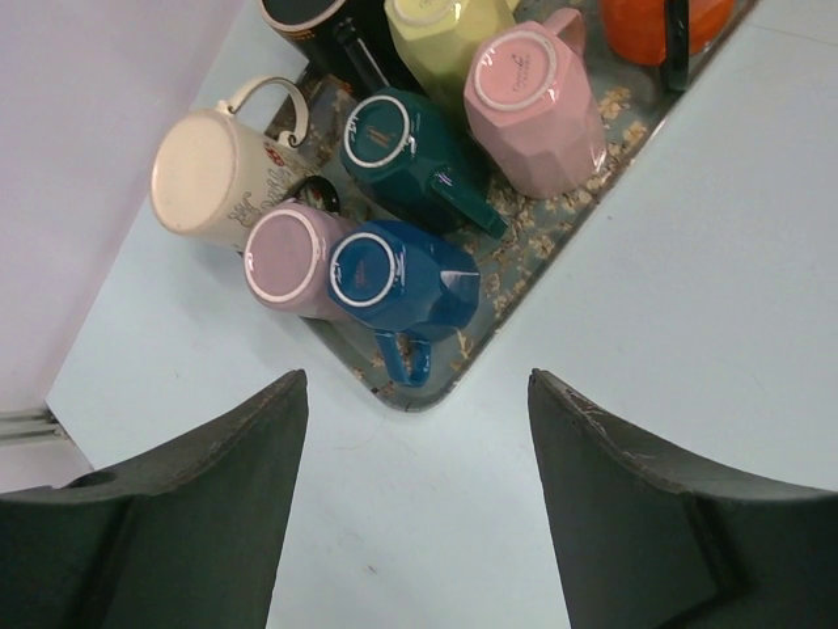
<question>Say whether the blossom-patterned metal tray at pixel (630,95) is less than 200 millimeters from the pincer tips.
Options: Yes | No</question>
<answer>No</answer>
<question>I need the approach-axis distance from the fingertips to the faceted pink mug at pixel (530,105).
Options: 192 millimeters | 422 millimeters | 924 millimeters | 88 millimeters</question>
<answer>192 millimeters</answer>
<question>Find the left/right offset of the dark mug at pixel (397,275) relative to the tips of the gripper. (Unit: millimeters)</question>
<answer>Left: 13 millimeters.</answer>
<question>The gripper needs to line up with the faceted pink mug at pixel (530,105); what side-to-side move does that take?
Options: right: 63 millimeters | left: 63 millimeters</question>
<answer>right: 63 millimeters</answer>
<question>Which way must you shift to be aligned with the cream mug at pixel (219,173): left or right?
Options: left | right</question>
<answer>left</answer>
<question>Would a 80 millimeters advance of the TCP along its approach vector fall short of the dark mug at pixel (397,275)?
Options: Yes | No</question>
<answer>Yes</answer>
